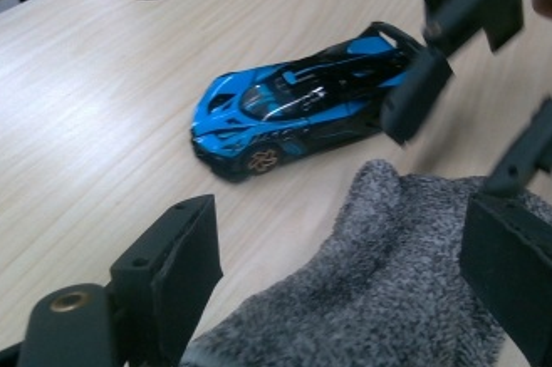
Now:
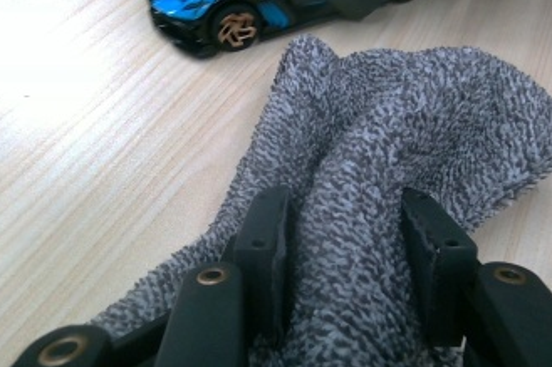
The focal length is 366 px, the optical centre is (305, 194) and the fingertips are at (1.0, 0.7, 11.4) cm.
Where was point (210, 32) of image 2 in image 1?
[242, 164]
